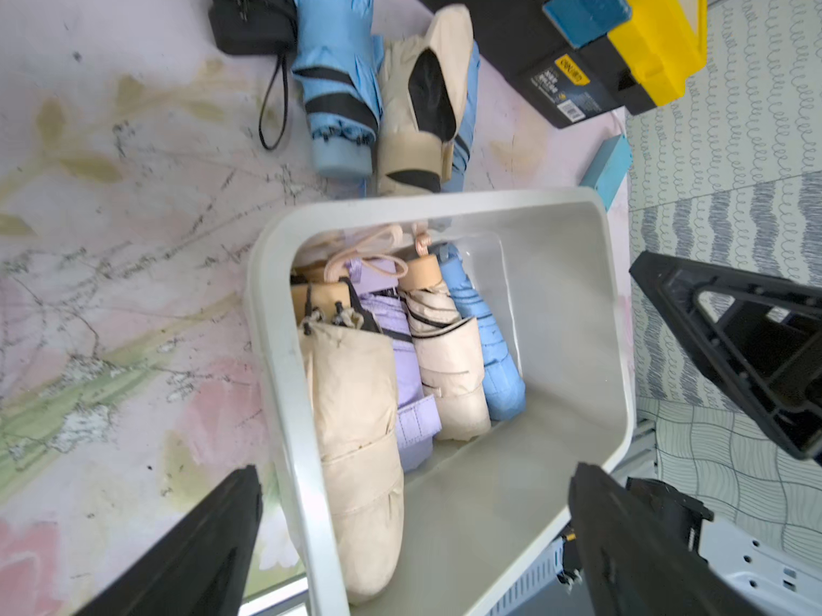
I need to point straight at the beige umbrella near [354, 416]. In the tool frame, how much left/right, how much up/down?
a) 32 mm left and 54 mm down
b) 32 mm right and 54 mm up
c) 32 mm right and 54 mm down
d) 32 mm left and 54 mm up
a)
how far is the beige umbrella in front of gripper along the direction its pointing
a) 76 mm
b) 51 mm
a)
